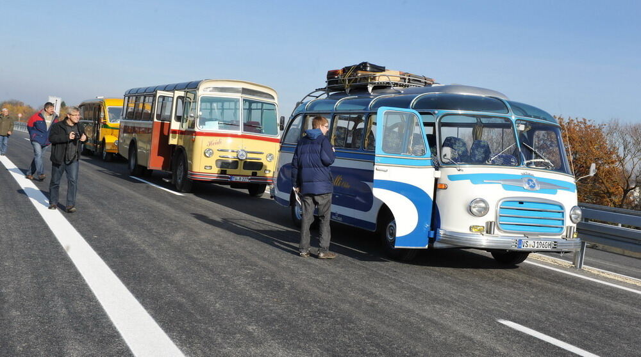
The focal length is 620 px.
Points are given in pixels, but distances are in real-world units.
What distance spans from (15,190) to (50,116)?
3.58 m

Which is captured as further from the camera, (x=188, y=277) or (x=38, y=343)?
(x=188, y=277)

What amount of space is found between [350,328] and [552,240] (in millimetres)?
3933

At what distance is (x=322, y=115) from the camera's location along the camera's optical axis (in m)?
11.3

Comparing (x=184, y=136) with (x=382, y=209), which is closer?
(x=382, y=209)

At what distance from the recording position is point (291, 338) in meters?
4.94

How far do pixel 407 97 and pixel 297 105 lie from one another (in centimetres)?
368

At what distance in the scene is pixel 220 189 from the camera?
18625 mm

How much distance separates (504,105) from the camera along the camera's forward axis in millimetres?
8875

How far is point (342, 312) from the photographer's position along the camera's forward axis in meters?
5.78

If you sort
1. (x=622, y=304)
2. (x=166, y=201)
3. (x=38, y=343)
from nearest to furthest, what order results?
(x=38, y=343)
(x=622, y=304)
(x=166, y=201)

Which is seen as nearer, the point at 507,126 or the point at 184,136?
the point at 507,126

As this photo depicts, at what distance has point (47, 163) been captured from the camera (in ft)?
70.9

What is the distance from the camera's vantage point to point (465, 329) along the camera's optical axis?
553cm

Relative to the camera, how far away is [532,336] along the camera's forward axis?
5469 mm

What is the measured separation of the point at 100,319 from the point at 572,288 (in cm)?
571

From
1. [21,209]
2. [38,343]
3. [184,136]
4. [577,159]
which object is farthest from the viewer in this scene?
[577,159]

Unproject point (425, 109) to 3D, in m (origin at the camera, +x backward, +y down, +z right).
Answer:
(-8.88, -0.99, 1.50)

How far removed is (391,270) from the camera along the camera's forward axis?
7.99 meters

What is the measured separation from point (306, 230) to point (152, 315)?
347cm

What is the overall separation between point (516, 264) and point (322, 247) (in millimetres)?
3111

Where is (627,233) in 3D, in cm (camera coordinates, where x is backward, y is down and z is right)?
(-911, 80, 450)

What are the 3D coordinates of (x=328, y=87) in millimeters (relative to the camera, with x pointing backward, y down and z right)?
(-12250, -1796, 158)
